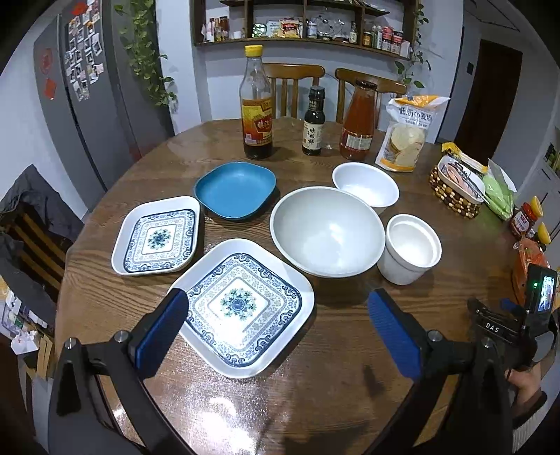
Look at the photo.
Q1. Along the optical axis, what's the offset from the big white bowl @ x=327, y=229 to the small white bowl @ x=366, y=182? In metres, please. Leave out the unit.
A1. 0.063

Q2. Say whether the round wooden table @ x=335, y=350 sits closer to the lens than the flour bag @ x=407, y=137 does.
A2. Yes

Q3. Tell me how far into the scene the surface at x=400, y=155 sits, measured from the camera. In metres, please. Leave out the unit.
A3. 0.391

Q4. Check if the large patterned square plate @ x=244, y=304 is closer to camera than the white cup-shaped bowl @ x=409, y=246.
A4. Yes

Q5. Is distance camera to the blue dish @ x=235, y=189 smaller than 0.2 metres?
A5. No

